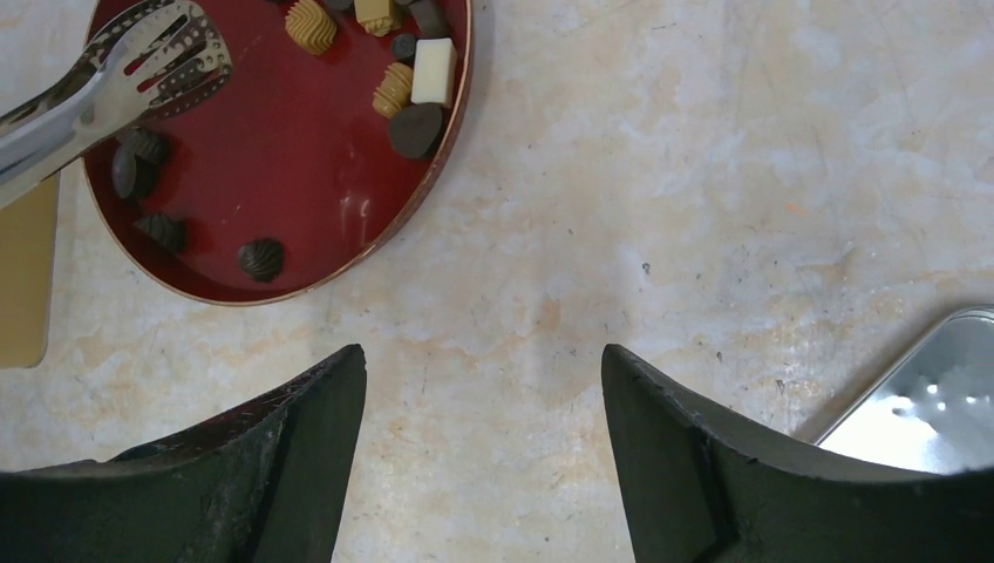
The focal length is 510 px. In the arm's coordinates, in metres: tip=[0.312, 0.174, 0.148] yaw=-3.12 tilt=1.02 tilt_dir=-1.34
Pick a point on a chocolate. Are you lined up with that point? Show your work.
Chocolate: at (260, 255)
Spot straight below the gripper: (566, 351)
Gap right in the picture ≈ -0.189 m
Gap up in the picture ≈ 0.058 m
Picture right, in the arm's axes = (cos(yaw), sin(yaw)) = (cos(-3.12), sin(-3.12)) = (-1.000, -0.022)
Picture up, in the arm's axes = (-sin(yaw), cos(yaw)) = (0.022, -1.000)
Move = gap right * picture right + gap up * picture up = -0.189 * (-1.000, -0.022) + 0.058 * (0.022, -1.000) = (0.190, -0.054) m
New position = tip + move = (0.312, 0.174) + (0.190, -0.054) = (0.502, 0.120) m
Length of the move = sqrt(0.190^2 + (-0.054)^2) = 0.198 m
Lined up (within 0.02 m)? 0.198 >= 0.02, so no
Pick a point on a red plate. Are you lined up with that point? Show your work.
Red plate: at (284, 170)
Spot straight below the gripper: (566, 351)
Gap right in the picture ≈ -0.184 m
Gap up in the picture ≈ 0.116 m
Picture right, in the arm's axes = (cos(yaw), sin(yaw)) = (cos(-3.12), sin(-3.12)) = (-1.000, -0.022)
Picture up, in the arm's axes = (-sin(yaw), cos(yaw)) = (0.022, -1.000)
Move = gap right * picture right + gap up * picture up = -0.184 * (-1.000, -0.022) + 0.116 * (0.022, -1.000) = (0.187, -0.112) m
New position = tip + move = (0.312, 0.174) + (0.187, -0.112) = (0.499, 0.062) m
Length of the move = sqrt(0.187^2 + (-0.112)^2) = 0.218 m
Lined up (within 0.02 m)? 0.218 >= 0.02, so no
